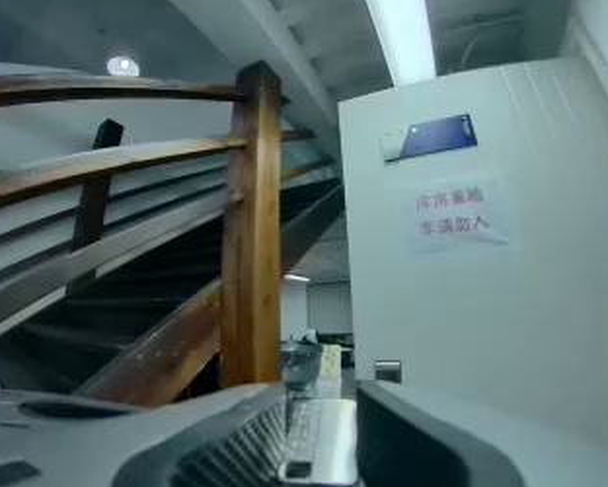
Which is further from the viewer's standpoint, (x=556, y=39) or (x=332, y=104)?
(x=332, y=104)

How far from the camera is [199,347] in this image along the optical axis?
865 millimetres

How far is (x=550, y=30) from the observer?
2.434 ft

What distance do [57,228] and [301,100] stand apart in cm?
167.7

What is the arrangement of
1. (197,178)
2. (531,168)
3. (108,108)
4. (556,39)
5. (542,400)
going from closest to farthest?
(542,400), (531,168), (556,39), (108,108), (197,178)

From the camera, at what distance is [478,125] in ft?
2.422

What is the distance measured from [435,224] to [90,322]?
1.461m

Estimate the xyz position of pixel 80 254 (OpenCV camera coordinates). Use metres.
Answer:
(-0.435, 0.023, 0.503)

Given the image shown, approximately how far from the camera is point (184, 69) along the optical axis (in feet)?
5.092

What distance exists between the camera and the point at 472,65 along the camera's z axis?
131.2 cm

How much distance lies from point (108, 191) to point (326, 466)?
2.233 m

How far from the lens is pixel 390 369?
2.396 feet

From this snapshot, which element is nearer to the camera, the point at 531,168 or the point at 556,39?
the point at 531,168

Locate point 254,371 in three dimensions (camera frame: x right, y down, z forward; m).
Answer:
(-0.155, 0.391, 0.862)

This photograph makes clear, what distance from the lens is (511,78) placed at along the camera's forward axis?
0.707 meters

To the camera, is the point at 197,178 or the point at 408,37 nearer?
the point at 408,37

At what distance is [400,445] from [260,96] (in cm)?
121.8

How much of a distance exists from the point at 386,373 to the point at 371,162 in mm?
615

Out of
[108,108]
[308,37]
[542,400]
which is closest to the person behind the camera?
[542,400]

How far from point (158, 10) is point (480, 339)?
1.894 m

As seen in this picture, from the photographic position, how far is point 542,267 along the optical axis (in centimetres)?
60.3

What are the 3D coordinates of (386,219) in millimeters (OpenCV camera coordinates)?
(237, -69, 818)

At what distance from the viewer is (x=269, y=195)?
1061mm
